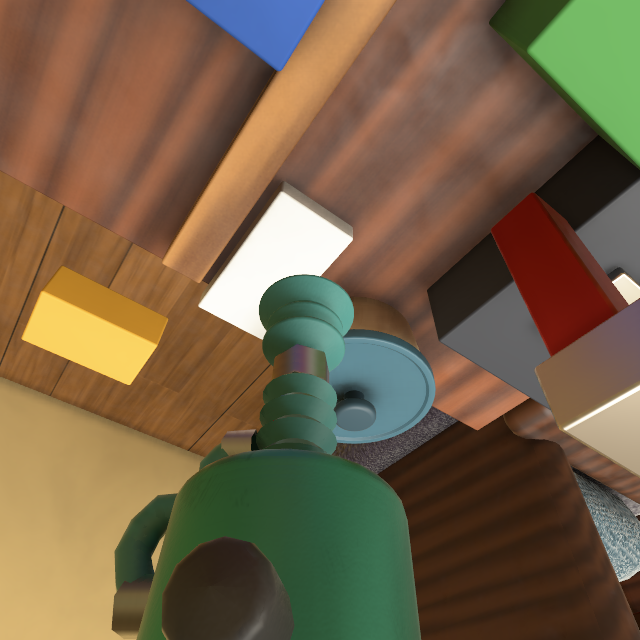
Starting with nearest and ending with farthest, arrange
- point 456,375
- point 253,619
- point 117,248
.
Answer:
point 253,619, point 456,375, point 117,248

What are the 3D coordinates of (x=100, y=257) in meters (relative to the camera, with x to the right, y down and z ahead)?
(-0.600, -0.171, 1.301)

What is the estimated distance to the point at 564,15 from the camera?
0.195 meters

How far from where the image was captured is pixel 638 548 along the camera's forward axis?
0.915 meters

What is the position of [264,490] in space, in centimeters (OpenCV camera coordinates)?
(-0.8, 2.3, 6.5)

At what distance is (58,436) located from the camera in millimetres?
1624

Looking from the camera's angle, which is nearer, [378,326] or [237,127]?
[237,127]

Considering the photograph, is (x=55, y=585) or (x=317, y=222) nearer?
(x=317, y=222)

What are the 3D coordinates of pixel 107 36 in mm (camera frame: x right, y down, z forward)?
(-119, -159, 266)

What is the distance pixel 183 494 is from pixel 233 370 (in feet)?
5.038

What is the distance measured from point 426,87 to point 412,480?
80.5 cm

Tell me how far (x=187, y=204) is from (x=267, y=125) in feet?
0.313

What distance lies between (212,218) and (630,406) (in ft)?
0.809

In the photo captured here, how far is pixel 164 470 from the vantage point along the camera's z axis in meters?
1.778

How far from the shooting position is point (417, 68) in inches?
10.72

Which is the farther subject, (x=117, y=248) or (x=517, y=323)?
(x=117, y=248)

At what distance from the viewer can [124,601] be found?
0.239 ft

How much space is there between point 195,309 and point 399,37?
4.028 feet

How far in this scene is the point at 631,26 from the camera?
0.197m

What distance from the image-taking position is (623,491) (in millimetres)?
856

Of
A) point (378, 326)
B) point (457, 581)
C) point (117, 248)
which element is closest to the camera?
point (378, 326)

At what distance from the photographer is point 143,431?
181.3cm

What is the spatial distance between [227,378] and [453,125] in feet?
4.616
